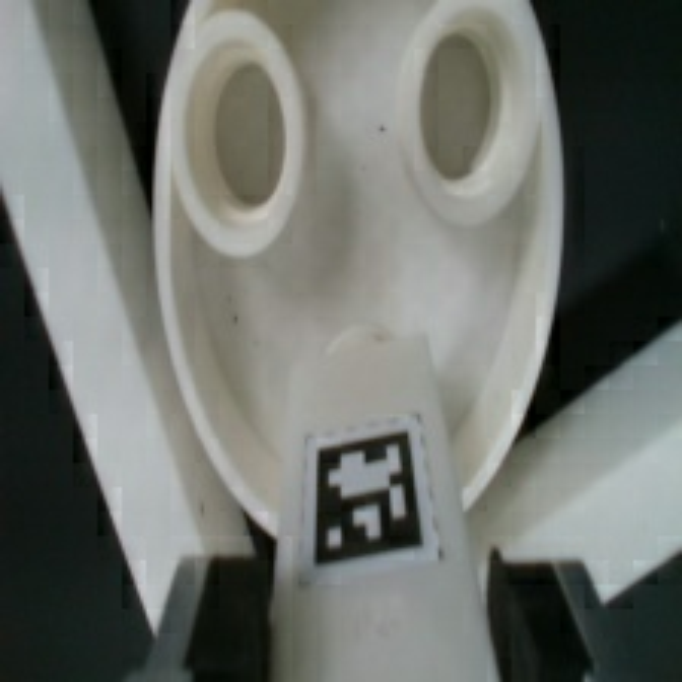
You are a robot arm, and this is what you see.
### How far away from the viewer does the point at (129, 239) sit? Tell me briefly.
It's roughly 13.2 centimetres from the lens.

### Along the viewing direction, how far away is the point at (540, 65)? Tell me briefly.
That's 12.9 centimetres.

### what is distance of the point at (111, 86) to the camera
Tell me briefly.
The point at (111, 86) sits about 14.2 centimetres away.

